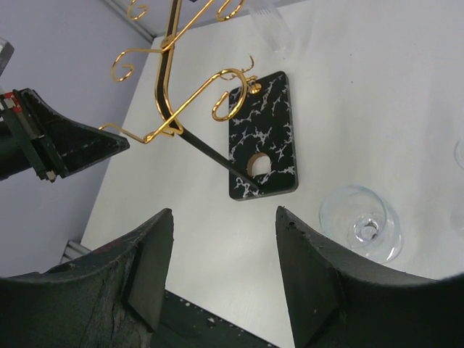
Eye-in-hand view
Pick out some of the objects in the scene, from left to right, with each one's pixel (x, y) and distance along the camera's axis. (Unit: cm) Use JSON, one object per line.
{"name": "clear drinking glass", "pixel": [268, 22], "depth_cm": 67.9}
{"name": "clear drinking glass", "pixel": [459, 148], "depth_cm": 40.3}

